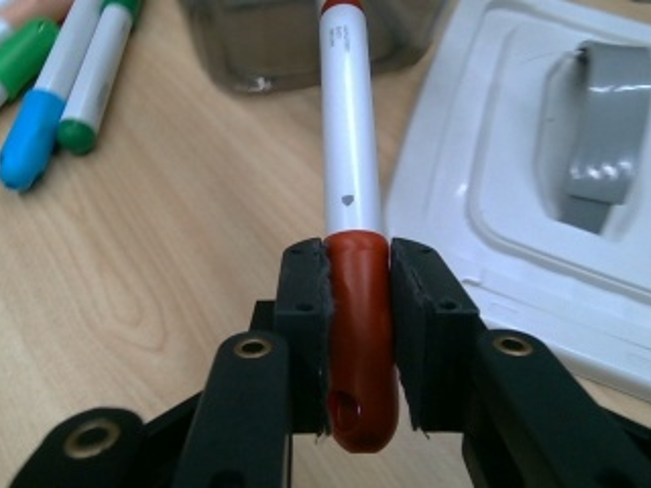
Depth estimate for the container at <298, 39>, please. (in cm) approximately 19.9 centimetres
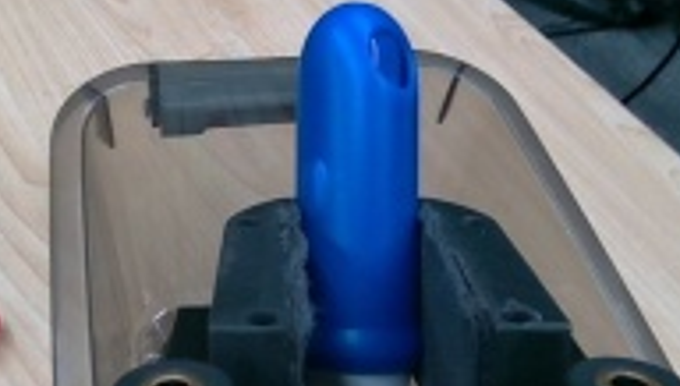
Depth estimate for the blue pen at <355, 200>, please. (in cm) approximately 10.1 centimetres
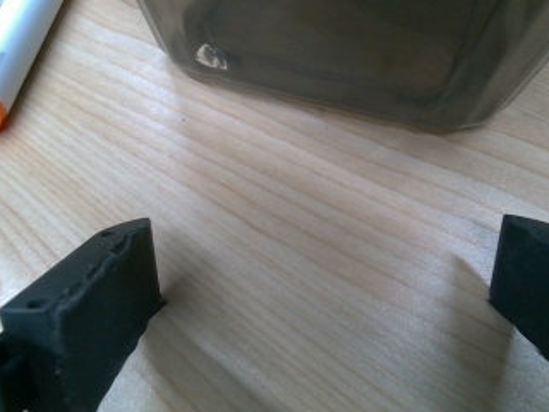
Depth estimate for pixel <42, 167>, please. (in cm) approximately 12.0 centimetres
